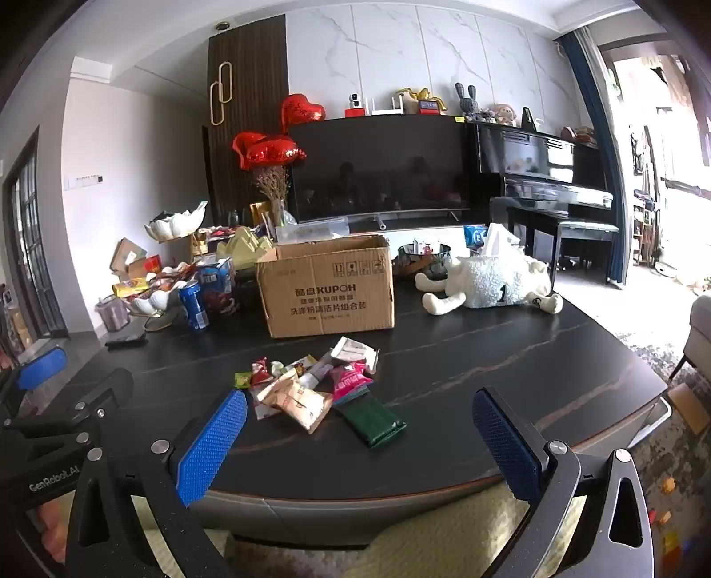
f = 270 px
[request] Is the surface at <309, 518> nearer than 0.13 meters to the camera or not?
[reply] No
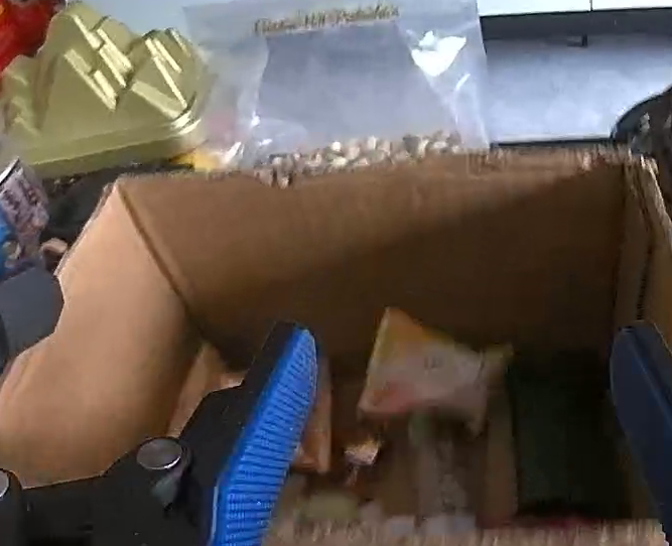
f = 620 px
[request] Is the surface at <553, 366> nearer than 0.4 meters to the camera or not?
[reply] Yes
